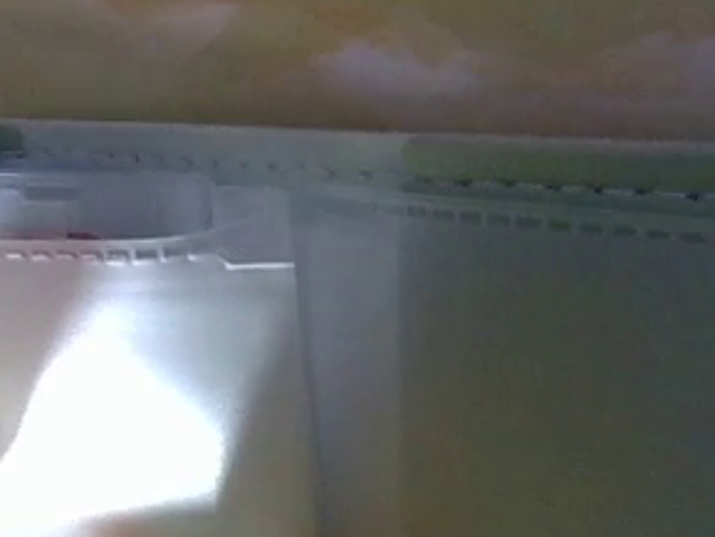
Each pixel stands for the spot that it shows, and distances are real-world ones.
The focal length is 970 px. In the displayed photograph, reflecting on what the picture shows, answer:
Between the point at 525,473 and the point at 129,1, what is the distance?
5.5cm

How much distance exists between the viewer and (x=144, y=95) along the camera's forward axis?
0.294 feet

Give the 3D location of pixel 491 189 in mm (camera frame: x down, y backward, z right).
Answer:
(-6, -76, 10)

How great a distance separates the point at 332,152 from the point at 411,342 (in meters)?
0.017

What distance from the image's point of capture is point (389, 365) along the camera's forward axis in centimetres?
8.4

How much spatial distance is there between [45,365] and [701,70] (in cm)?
5.9

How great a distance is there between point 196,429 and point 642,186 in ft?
0.142

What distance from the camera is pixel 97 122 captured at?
0.305ft

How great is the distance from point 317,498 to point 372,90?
3.8cm

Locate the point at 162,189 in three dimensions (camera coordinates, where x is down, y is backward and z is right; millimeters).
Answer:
(-7, -86, -18)

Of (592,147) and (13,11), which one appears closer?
(592,147)

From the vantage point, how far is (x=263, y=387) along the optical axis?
86 millimetres

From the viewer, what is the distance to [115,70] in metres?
0.091

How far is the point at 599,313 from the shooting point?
74 millimetres

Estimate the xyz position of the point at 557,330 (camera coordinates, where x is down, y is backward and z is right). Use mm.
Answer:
(5, -76, 15)

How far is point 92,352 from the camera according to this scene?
0.085 meters

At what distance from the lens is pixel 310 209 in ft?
0.272

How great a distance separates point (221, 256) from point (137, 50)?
22mm

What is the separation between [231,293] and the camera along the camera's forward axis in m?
0.083
